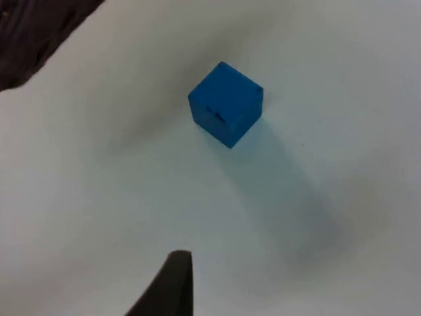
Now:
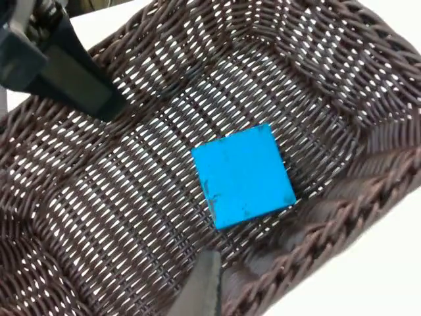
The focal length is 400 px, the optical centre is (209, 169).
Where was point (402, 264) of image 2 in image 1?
[306, 47]
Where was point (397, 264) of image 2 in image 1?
[302, 48]
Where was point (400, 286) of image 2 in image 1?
[307, 66]
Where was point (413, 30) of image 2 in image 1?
out of view
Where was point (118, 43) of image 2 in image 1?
out of view
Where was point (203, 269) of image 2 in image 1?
on the gripper
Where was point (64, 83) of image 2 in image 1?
out of view
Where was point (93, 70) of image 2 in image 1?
out of view
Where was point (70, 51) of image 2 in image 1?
out of view
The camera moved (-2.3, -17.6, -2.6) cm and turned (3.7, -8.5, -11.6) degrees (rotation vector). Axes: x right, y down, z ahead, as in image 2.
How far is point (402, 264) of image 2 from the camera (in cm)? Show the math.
Same point in image 1: (306, 47)
Lens distortion: small
Without the rotation = (306, 47) rotated by (-3.7, 8.5, 11.6) degrees = (390, 98)
Shift in y = 98 - 264 = -166 px
Pixels from centre = 98 - 169 = -71 px
Depth = (focal length * move down - pixels from centre * move ahead) / shift = (400 * (-17.6) - (-71) * (-2.6)) / (-166) = (-7040 - 184.6) / (-166) = -7224.6 / (-166) = 43.5 cm
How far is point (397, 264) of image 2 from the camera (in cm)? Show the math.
Same point in image 1: (302, 48)
Lens distortion: small
Without the rotation = (302, 48) rotated by (-3.7, 8.5, 11.6) degrees = (386, 98)
Shift in y = 98 - 264 = -166 px
Pixels from centre = 98 - 169 = -71 px
Depth = (focal length * move down - pixels from centre * move ahead) / shift = (400 * (-17.6) - (-71) * (-2.6)) / (-166) = (-7040 - 184.6) / (-166) = -7224.6 / (-166) = 43.5 cm
